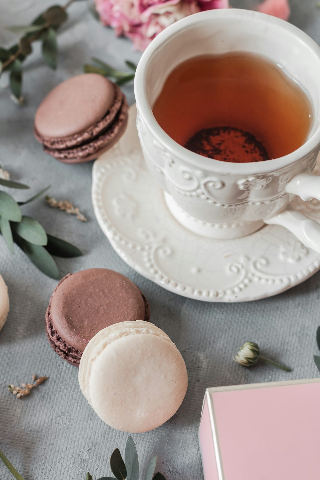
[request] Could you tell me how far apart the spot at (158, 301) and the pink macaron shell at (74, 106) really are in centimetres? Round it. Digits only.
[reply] 10
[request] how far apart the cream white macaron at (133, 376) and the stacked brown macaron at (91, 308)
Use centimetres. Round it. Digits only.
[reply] 4
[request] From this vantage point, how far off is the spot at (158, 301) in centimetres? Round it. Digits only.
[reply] 30
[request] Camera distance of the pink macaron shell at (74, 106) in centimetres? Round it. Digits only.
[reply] 32
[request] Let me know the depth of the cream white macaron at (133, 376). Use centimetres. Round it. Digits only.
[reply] 26
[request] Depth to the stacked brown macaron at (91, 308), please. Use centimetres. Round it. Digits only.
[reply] 28
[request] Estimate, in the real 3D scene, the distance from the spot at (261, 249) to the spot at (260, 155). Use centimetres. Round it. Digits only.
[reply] 4
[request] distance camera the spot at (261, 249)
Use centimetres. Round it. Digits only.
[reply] 30
